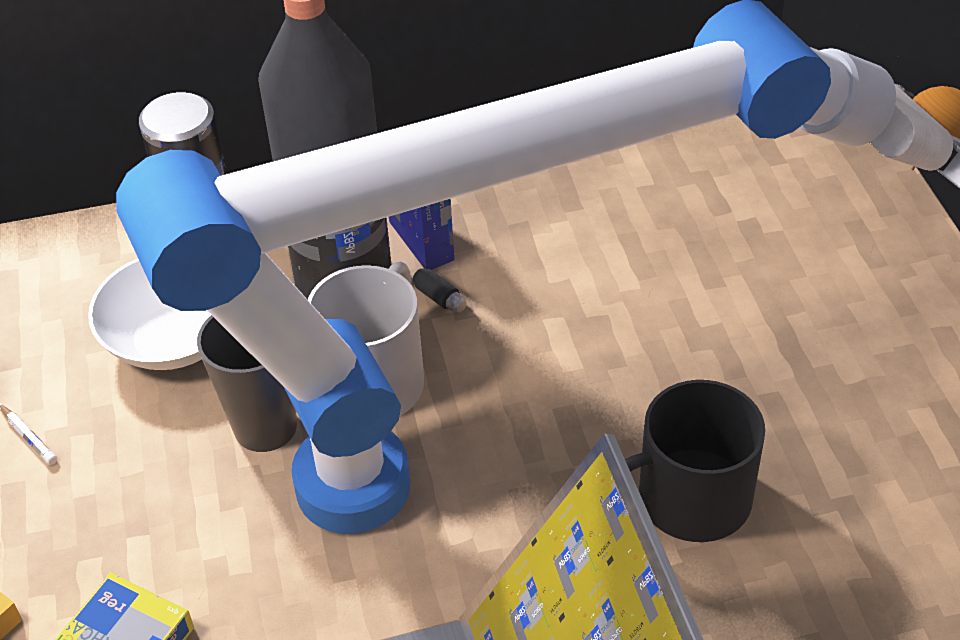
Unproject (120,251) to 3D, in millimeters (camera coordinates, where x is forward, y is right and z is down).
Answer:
(1354, -332, -63)

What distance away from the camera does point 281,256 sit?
4.407ft

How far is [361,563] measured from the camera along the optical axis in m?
1.115

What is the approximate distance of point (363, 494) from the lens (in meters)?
1.116

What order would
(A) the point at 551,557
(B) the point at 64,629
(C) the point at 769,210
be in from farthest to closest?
(C) the point at 769,210 > (B) the point at 64,629 > (A) the point at 551,557

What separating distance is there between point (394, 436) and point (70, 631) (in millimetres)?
281

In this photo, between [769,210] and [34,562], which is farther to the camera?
[769,210]

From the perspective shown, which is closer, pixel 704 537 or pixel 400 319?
pixel 704 537

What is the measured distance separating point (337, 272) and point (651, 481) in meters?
0.306

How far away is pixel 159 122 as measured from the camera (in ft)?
4.225

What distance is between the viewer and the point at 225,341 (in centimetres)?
116.2

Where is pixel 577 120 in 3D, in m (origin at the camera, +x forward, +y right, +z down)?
(0.970, 0.065, -0.132)

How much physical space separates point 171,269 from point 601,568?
1.074ft

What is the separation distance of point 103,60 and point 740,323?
0.716 meters

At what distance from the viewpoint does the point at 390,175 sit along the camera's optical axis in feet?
3.034

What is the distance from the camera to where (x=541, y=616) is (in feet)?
3.214

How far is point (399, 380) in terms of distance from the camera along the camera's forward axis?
118.1 centimetres
